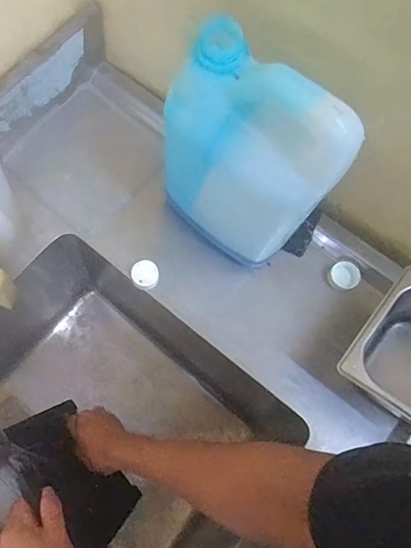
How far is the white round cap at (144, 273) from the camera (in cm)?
63.3
